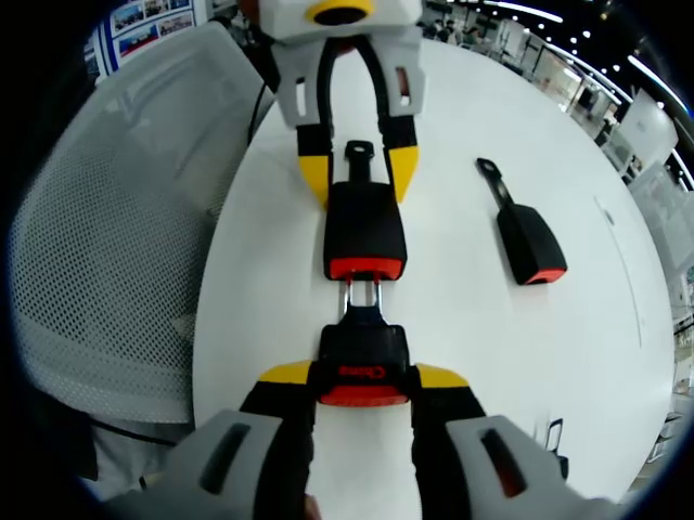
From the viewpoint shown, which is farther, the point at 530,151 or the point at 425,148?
the point at 530,151

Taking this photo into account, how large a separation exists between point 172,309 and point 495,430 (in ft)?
0.683

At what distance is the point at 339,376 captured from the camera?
10.5cm

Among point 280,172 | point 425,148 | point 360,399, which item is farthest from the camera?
point 425,148

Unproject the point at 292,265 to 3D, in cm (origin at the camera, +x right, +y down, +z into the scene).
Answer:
(-4.3, 0.1, 15.6)

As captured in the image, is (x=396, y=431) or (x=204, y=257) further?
(x=204, y=257)

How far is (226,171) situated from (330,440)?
0.266m

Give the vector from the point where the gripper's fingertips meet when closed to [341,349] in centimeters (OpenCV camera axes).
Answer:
(-1.1, -1.7, -1.1)

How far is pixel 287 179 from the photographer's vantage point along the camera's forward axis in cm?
19.3

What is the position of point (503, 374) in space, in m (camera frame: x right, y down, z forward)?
(0.107, 0.078, 0.125)

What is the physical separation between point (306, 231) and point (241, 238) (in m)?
0.053

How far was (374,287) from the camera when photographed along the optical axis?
145mm

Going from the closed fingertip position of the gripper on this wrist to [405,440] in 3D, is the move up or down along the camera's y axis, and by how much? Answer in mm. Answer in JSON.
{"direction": "down", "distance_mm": 46}

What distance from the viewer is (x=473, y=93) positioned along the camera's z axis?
346mm

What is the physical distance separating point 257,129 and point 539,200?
36.9cm

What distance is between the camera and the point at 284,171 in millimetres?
197

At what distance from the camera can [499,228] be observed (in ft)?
0.580

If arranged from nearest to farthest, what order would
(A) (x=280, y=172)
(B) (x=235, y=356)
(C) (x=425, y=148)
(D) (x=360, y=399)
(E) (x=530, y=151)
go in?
1. (D) (x=360, y=399)
2. (B) (x=235, y=356)
3. (A) (x=280, y=172)
4. (C) (x=425, y=148)
5. (E) (x=530, y=151)

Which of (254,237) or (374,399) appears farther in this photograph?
(254,237)

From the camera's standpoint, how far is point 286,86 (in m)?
0.108

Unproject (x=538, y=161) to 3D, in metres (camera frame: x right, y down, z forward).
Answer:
(0.288, -0.161, 0.245)

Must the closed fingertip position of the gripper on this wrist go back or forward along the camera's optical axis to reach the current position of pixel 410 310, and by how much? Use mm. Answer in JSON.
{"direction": "forward", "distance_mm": 20}

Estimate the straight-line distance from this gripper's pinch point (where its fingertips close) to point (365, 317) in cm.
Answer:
3.1

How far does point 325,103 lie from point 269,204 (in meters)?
0.095

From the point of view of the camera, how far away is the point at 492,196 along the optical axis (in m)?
0.196

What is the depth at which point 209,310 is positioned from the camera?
0.138m
